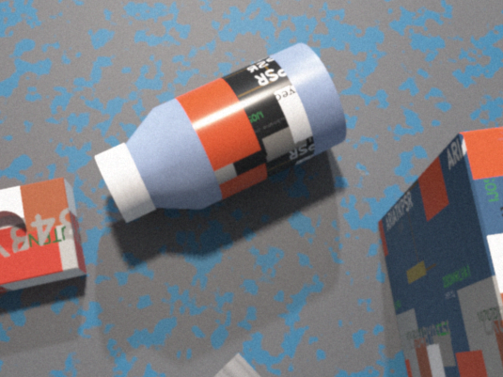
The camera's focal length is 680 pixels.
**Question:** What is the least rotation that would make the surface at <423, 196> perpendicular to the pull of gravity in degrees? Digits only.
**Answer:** 90

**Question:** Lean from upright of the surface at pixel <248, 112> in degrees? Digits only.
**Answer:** 84

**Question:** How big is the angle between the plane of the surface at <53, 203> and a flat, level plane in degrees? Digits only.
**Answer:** 0

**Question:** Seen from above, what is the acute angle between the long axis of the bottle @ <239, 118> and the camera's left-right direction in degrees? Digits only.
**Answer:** 27

